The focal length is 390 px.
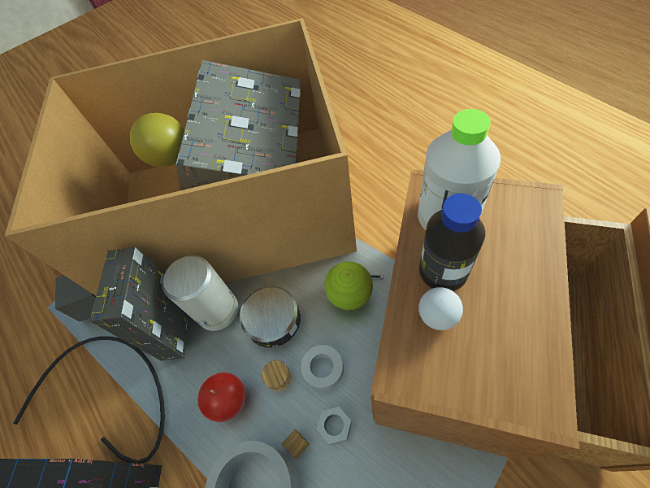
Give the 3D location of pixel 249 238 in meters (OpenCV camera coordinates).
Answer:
(-0.104, -0.007, 0.544)

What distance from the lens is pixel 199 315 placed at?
1.752 ft

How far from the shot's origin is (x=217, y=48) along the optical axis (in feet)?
2.006

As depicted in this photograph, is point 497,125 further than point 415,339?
Yes

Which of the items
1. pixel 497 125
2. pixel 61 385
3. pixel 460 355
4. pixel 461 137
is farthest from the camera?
pixel 497 125

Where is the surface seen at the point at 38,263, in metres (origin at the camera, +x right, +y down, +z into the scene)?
(-0.510, 0.035, 0.698)

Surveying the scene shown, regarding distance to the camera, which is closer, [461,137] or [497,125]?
[461,137]

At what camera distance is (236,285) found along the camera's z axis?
2.056ft

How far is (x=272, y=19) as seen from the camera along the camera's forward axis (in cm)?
102.4

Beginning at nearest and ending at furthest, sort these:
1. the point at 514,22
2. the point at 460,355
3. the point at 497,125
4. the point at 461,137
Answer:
1. the point at 461,137
2. the point at 460,355
3. the point at 497,125
4. the point at 514,22

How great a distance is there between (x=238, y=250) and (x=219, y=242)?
0.113 ft

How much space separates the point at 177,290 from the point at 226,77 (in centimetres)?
32.3

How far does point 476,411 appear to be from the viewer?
33.8 cm

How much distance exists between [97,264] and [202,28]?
2.592ft

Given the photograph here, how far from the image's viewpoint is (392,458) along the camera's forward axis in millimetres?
478

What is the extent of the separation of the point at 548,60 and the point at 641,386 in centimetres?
193.6

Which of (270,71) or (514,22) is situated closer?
(270,71)

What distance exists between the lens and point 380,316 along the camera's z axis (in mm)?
572

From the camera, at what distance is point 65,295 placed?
0.590 meters

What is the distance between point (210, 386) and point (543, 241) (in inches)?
16.71

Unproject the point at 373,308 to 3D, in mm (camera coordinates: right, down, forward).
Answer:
(72, 96, 580)

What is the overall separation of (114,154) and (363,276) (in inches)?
21.05

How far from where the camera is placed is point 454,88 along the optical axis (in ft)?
2.641
